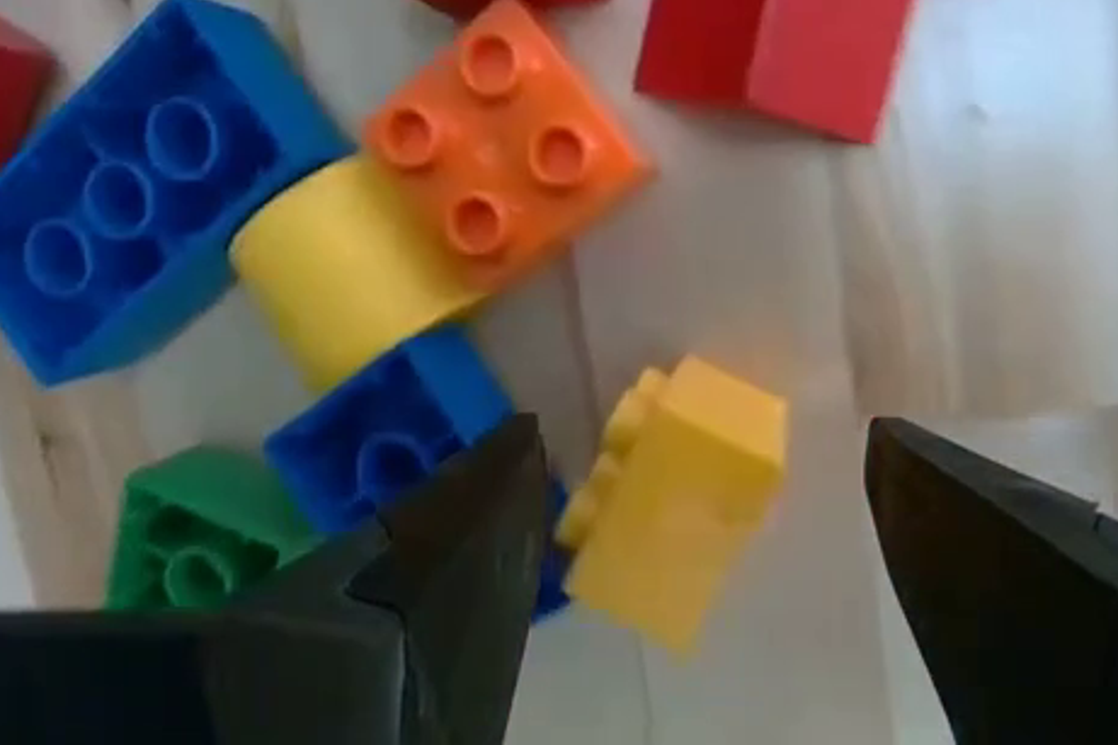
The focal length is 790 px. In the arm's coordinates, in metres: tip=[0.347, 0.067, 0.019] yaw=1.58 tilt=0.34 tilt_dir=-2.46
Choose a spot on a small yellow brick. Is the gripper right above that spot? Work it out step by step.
Small yellow brick: pixel (677, 496)
Where the gripper would land: (714, 446)
Error right in the picture ≈ -0.004 m
Error up in the picture ≈ -0.006 m
Picture right, in the arm's axes = (cos(yaw), sin(yaw)) = (cos(1.58), sin(1.58)) = (-0.009, 1.000)
Picture up, in the arm's axes = (-sin(yaw), cos(yaw)) = (-1.000, -0.009)
Move = error right * picture right + error up * picture up = -0.004 * (-0.009, 1.000) + (-0.006) * (-1.000, -0.009) = (0.006, -0.004) m
Goal = tip + move = (0.347, 0.067) + (0.006, -0.004) = (0.353, 0.063) m
Distance to move = sqrt(0.006^2 + (-0.004)^2) = 0.007 m
Lined up (within 0.02 m)? 0.007 < 0.02, so yes
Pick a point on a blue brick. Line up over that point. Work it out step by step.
Blue brick: pixel (398, 435)
Where the gripper would land: (714, 446)
Error right in the picture ≈ -0.049 m
Error up in the picture ≈ -0.002 m
Picture right, in the arm's axes = (cos(yaw), sin(yaw)) = (cos(1.58), sin(1.58)) = (-0.009, 1.000)
Picture up, in the arm's axes = (-sin(yaw), cos(yaw)) = (-1.000, -0.009)
Move = error right * picture right + error up * picture up = -0.049 * (-0.009, 1.000) + (-0.002) * (-1.000, -0.009) = (0.002, -0.049) m
Goal = tip + move = (0.347, 0.067) + (0.002, -0.049) = (0.349, 0.018) m
Distance to move = sqrt(0.002^2 + (-0.049)^2) = 0.049 m
Lined up to begin with (within 0.02 m)? 0.049 >= 0.02, so no
